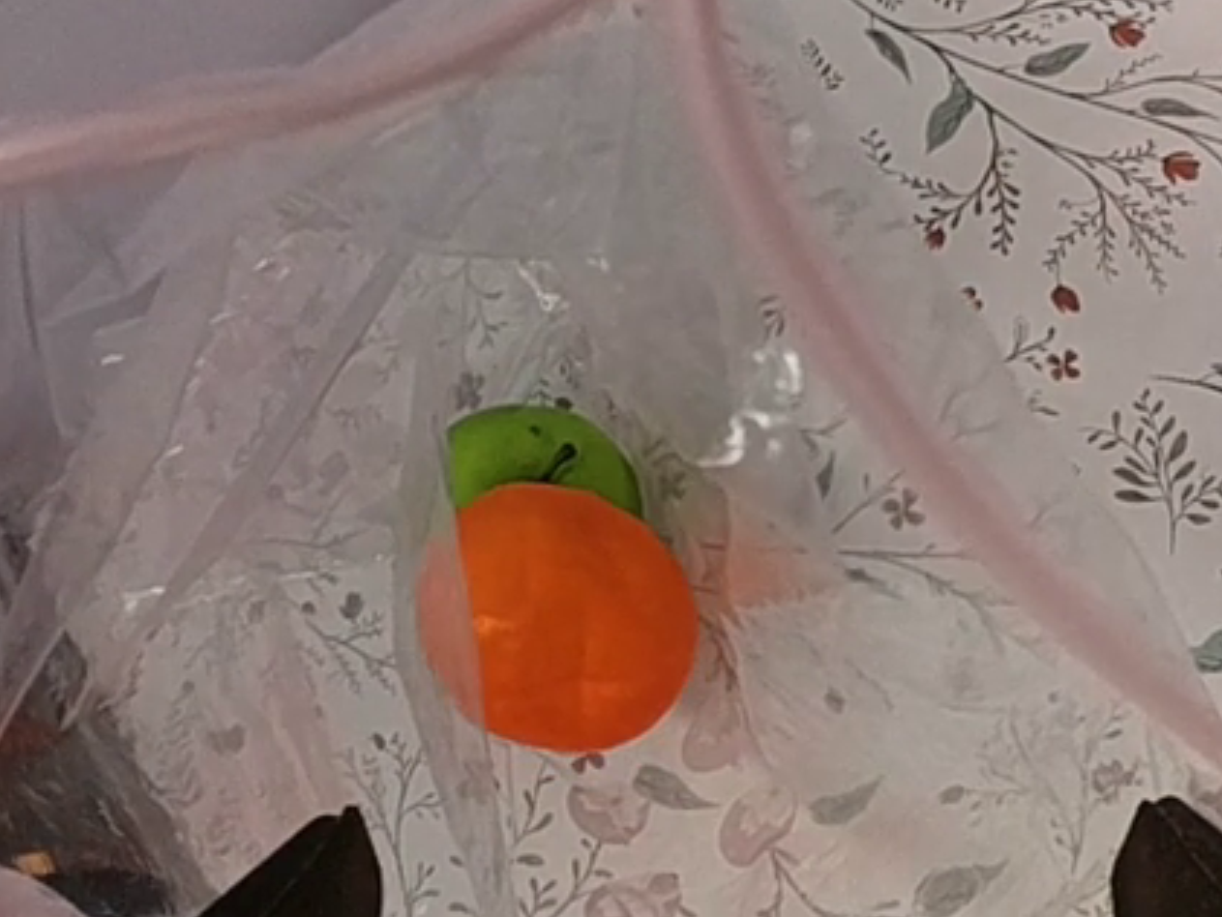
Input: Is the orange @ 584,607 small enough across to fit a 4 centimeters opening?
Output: No
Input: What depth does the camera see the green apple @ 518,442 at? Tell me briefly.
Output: The distance from the camera to the green apple @ 518,442 is 31.1 centimeters.
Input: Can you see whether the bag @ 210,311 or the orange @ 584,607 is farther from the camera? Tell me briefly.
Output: Comparing the orange @ 584,607 and the bag @ 210,311, the more distant object is the bag.
